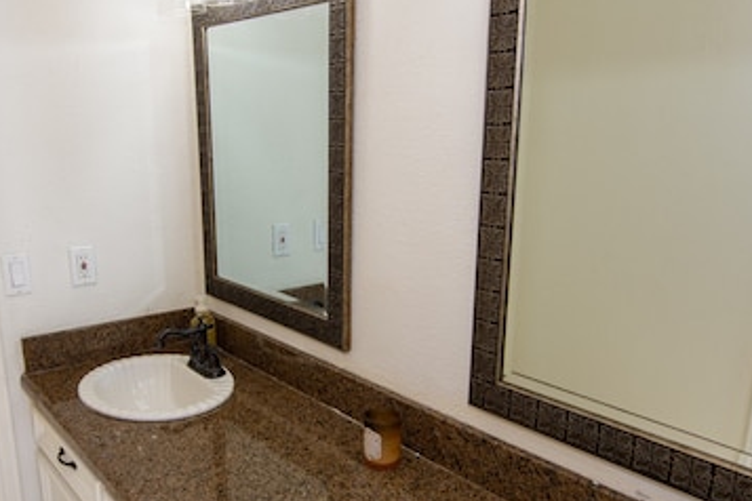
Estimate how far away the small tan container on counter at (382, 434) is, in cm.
138.0
